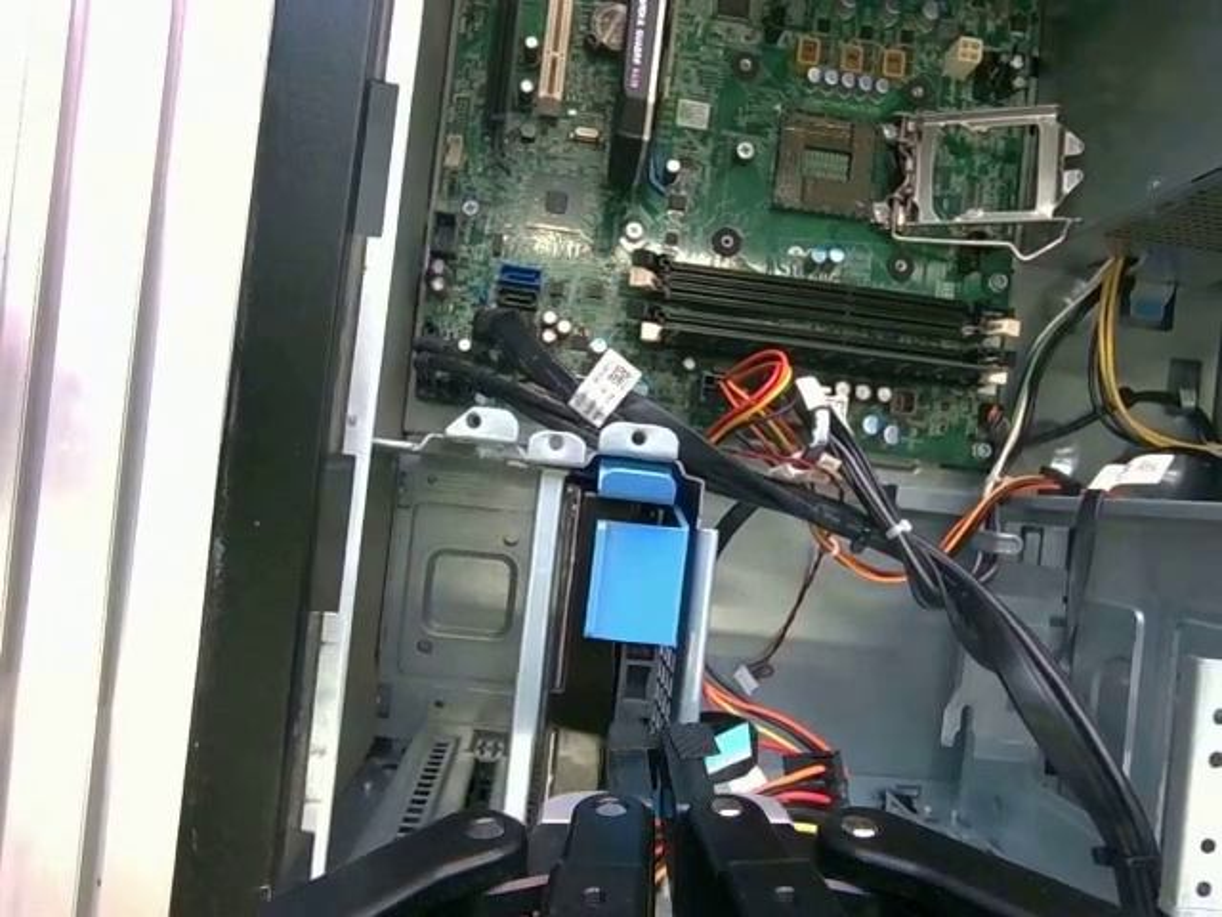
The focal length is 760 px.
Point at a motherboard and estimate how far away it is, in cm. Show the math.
Location: (669, 176)
Edge pixels: (437, 190), (1002, 234)
Span in the image = √((1002 − 437)² + (234 − 190)²) = 567 px
Physical span ≈ 23.4 cm
Distance = focal length × physical span ÷ span in the image = 760 × 23.4 ÷ 567 = 31.4 cm
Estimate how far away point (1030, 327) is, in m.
0.330
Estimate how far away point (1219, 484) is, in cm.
29.1
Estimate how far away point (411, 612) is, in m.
0.314
